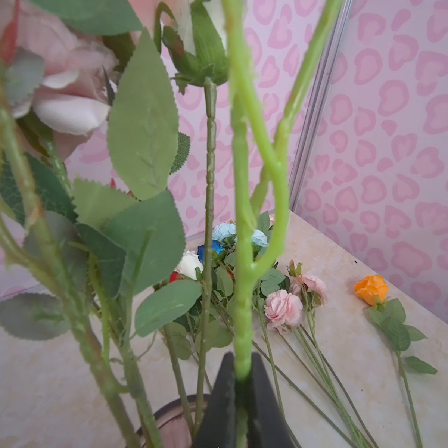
The orange flower at (370,288) sits 531 millimetres from the camera.
The true width of the orange flower at (370,288) is 58 millimetres.
The green stem at (208,223) has a depth from the camera of 158 millimetres.
